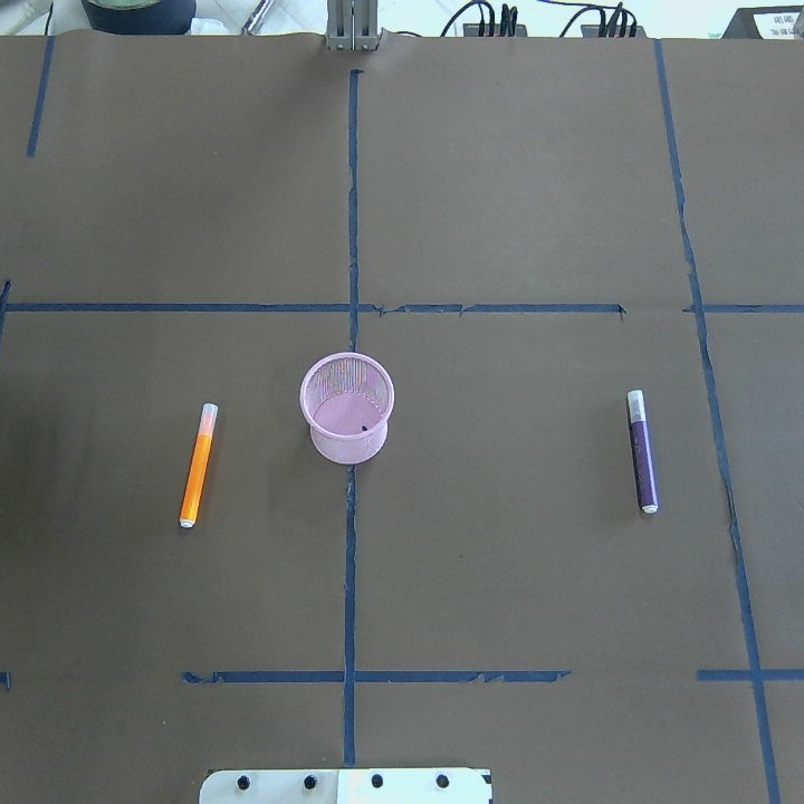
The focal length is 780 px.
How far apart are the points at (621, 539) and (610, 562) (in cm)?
2.7
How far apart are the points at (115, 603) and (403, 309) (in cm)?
44.1
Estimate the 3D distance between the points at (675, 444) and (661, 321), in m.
0.149
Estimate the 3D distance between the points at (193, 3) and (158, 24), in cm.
9.1
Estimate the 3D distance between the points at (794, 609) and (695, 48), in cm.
72.3
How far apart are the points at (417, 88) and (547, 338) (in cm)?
38.6
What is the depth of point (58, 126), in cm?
97.8
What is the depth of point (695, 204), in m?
0.948
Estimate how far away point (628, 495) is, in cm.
82.2
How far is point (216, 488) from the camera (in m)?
0.822
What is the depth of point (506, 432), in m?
0.848
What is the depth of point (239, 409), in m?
0.853
